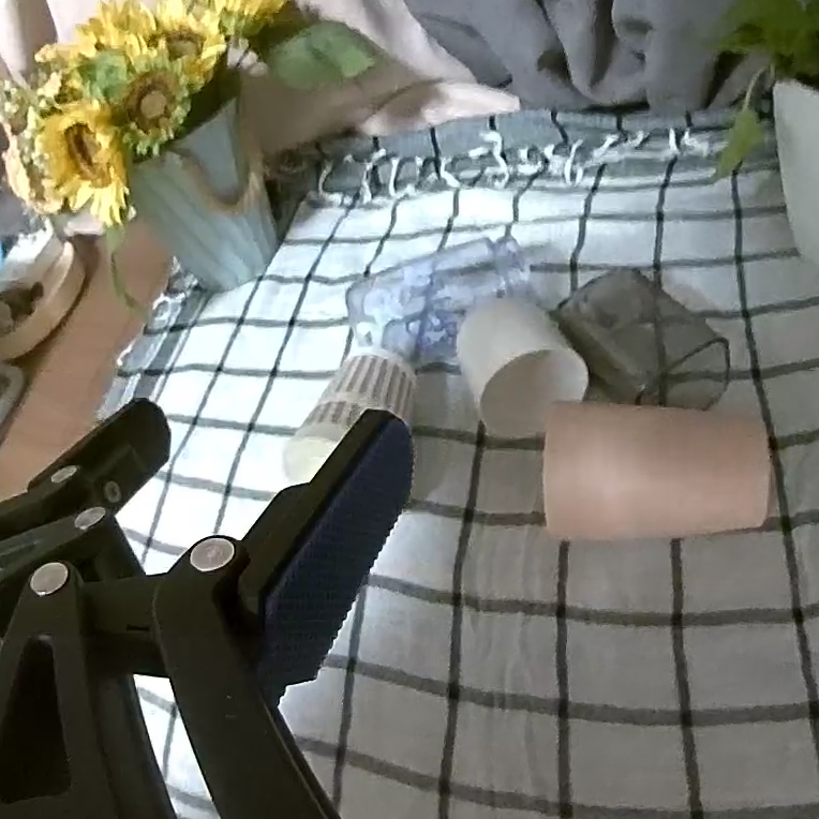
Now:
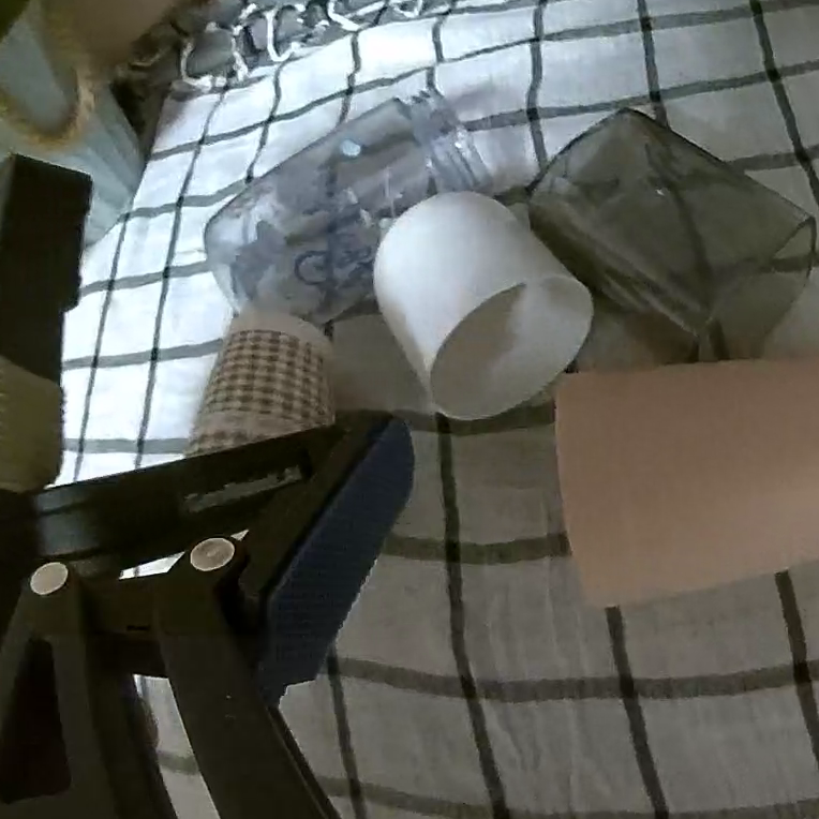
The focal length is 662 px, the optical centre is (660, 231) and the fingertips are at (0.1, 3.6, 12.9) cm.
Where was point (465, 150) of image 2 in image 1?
[527, 281]
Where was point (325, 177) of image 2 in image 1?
[424, 283]
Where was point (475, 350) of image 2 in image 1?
[508, 390]
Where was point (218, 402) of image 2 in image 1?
[331, 404]
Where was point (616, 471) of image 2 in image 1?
[578, 459]
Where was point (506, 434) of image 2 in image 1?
[518, 452]
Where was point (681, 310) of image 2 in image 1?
[648, 393]
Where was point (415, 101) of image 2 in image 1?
[498, 242]
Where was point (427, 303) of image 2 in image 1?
[482, 354]
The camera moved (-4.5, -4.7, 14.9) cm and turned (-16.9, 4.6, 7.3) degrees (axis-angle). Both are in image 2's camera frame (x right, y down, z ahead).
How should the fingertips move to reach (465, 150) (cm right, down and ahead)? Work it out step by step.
In image 1: (527, 281)
Lens distortion: too large to triangulate
Estimated depth ~ 26.8 cm
Right of the camera ~ -8.2 cm
Down from the camera ~ -3.4 cm
From the fingertips = (right, down, depth) - fingertips = (-8.2, -3.4, 26.8) - (0.1, 3.6, 12.9) = (-8.3, -7.0, 13.9) cm
Between the fingers? no
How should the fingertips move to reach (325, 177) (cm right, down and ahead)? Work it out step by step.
In image 1: (424, 283)
Lens distortion: too large to triangulate
Estimated depth ~ 23.7 cm
Right of the camera ~ -13.3 cm
Down from the camera ~ -2.2 cm
From the fingertips = (right, down, depth) - fingertips = (-13.3, -2.2, 23.7) - (0.1, 3.6, 12.9) = (-13.4, -5.8, 10.8) cm
Between the fingers? no
